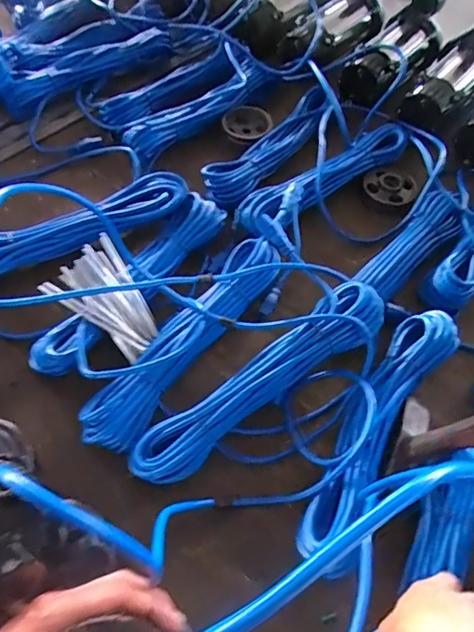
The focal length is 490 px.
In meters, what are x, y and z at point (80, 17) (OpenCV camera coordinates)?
(-0.347, -0.660, 1.046)

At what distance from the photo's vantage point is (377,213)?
872 millimetres

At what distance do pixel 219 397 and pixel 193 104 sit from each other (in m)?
0.550

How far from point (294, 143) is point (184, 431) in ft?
1.823

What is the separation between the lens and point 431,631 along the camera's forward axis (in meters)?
0.348

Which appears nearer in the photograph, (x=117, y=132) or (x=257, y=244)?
(x=257, y=244)

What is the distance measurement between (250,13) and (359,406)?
85.2 cm

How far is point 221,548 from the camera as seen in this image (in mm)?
549

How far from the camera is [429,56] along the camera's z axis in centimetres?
103.0

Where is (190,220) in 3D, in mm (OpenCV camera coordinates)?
(-69, -140, 715)

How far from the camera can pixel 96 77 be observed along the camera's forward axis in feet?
3.127

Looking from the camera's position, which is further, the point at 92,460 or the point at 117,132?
the point at 117,132

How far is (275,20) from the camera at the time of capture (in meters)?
1.022

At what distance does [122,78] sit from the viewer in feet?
3.196

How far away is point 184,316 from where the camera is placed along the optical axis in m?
0.621

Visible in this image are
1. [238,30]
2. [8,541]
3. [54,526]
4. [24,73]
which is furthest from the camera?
[238,30]

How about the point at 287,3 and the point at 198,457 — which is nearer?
the point at 198,457

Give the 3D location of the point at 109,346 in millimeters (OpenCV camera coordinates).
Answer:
(-162, 39, 619)

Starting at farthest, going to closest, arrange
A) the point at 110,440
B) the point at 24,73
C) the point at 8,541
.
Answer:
the point at 24,73
the point at 110,440
the point at 8,541

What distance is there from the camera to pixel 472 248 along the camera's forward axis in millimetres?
739

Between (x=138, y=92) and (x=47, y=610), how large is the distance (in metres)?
0.826

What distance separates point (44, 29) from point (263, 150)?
1.862 ft

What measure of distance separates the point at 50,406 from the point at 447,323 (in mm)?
513
